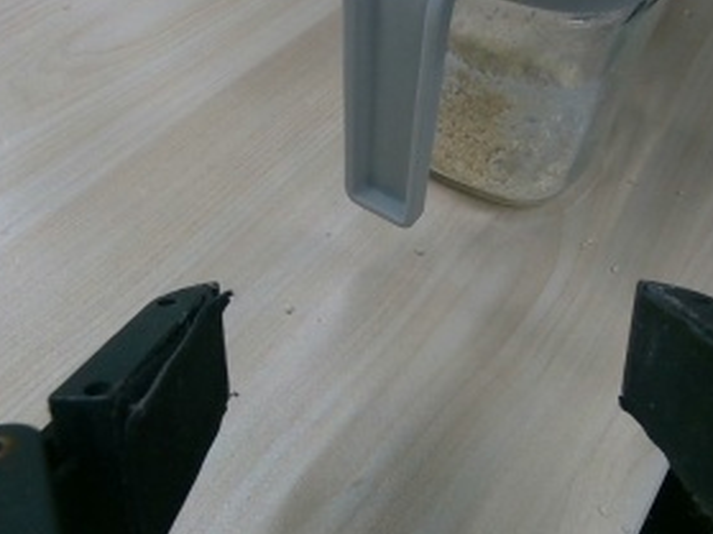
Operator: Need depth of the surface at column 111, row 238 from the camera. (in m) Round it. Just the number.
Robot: 0.18
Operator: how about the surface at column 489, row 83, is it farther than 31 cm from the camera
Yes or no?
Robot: No.
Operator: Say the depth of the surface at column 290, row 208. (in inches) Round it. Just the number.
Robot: 7
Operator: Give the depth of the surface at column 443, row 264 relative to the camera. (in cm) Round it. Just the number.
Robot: 17
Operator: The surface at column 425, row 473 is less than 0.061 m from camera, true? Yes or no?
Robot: No.
